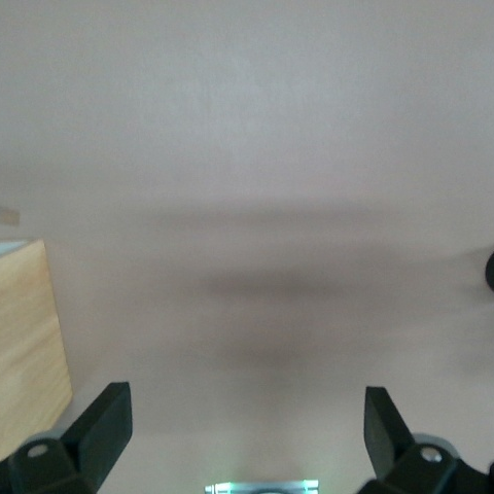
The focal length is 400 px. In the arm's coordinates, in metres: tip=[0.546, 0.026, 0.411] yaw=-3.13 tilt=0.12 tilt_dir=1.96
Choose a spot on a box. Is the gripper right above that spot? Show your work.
Box: pixel (1, 349)
Spot straight below the gripper: (253, 224)
Error right in the picture: about -0.293 m
Error up in the picture: about -0.119 m
Picture right, in the arm's axes = (cos(yaw), sin(yaw)) = (cos(-3.13), sin(-3.13)) = (-1.000, -0.012)
Picture up, in the arm's axes = (-sin(yaw), cos(yaw)) = (0.012, -1.000)
Move = error right * picture right + error up * picture up = -0.293 * (-1.000, -0.012) + (-0.119) * (0.012, -1.000) = (0.292, 0.123) m
Target = tip + move = (0.546, 0.026) + (0.292, 0.123) = (0.838, 0.149) m
Distance to move = sqrt(0.292^2 + 0.123^2) = 0.317 m
Lined up (within 0.02 m)? 0.317 >= 0.02, so no
